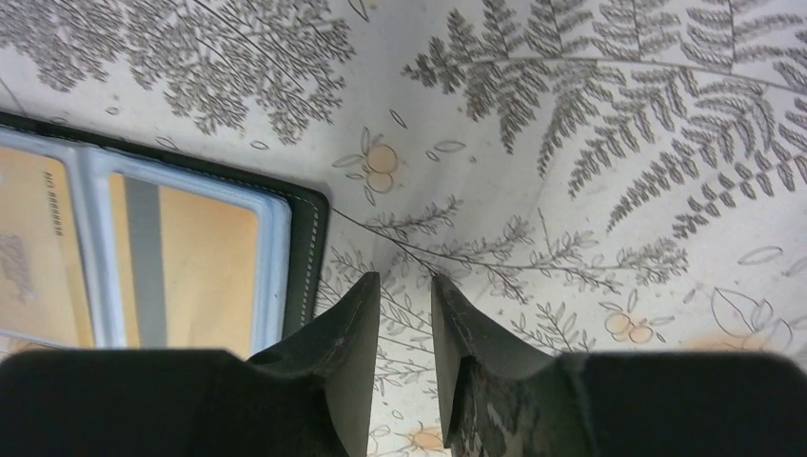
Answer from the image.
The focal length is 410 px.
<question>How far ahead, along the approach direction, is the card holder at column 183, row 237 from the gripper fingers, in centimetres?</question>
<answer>0.9 cm</answer>
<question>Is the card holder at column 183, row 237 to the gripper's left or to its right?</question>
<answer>Left</answer>
